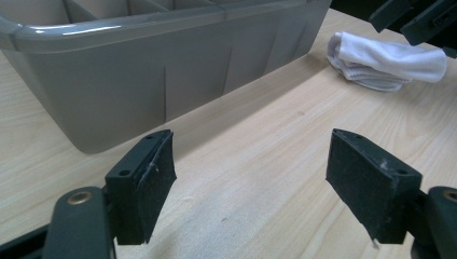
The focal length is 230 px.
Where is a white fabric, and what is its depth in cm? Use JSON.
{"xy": [383, 65], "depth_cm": 23.6}
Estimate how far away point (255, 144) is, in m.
0.173
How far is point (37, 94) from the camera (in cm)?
14.2
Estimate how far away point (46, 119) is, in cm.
15.9
